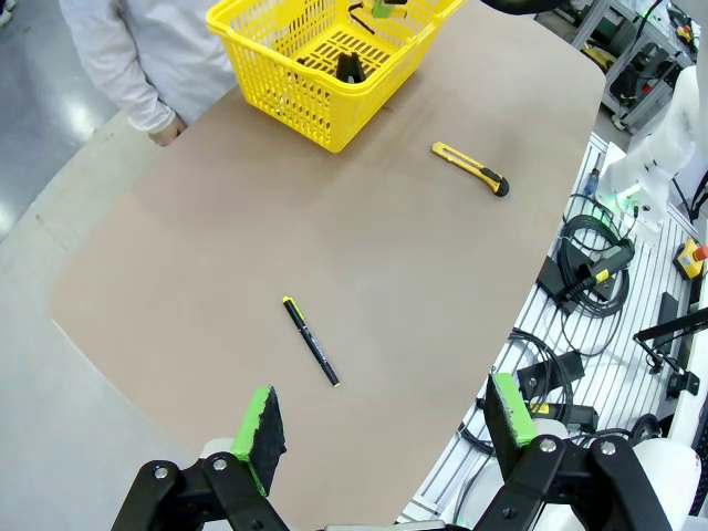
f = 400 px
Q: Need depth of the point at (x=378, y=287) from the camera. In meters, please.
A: around 0.554 meters
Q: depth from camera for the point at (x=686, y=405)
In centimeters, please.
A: around 65.8 centimeters
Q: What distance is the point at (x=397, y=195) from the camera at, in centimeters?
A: around 59.9 centimeters
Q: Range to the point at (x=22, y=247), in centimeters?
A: around 136.6 centimeters
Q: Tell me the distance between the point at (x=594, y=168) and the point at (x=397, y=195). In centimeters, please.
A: around 61.4 centimeters
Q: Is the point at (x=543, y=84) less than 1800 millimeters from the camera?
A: yes
